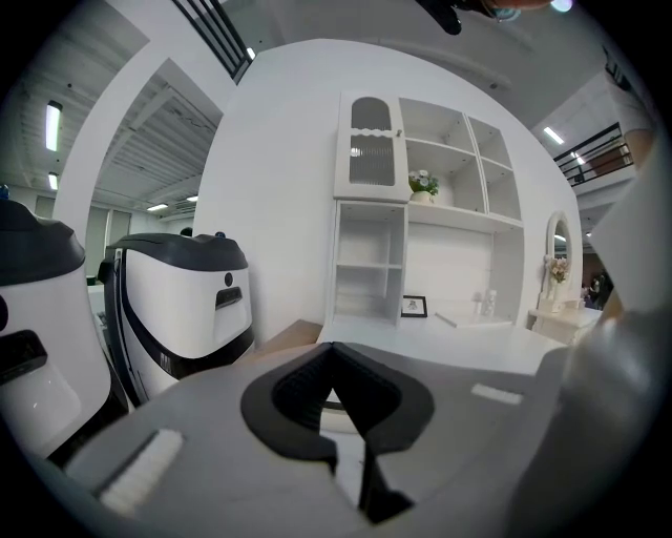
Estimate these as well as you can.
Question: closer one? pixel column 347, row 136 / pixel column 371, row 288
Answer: pixel column 347, row 136

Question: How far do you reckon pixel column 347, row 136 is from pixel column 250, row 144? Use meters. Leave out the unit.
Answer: 0.820

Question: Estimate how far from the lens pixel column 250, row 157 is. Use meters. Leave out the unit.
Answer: 0.916

